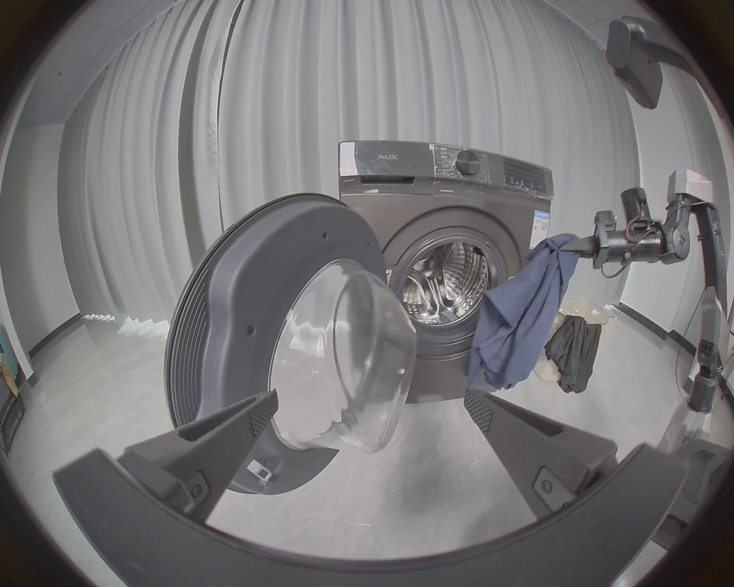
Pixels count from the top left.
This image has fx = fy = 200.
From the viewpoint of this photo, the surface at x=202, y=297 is 121 millimeters away.
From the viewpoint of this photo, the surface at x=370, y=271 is 349 millimeters away.
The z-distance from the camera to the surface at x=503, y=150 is 791 millimeters.
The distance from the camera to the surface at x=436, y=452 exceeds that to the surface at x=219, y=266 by 379 millimeters.
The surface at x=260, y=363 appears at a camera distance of 152 millimeters.
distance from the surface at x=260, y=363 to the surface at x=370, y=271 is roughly 241 millimeters
